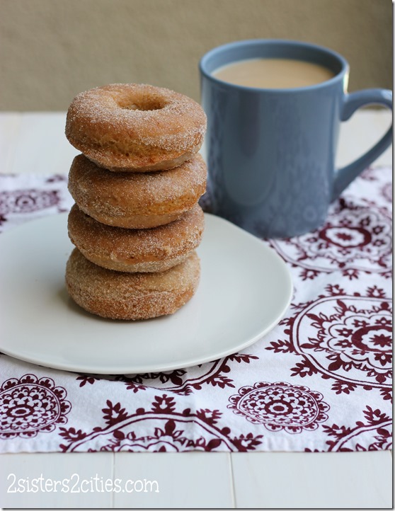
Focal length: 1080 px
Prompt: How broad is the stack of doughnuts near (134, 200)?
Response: 6.6 cm

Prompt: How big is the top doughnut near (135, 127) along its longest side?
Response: 7.1 cm

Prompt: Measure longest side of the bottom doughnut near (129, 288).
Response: 6.9 cm

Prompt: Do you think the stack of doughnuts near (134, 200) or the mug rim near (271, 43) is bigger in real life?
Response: the stack of doughnuts

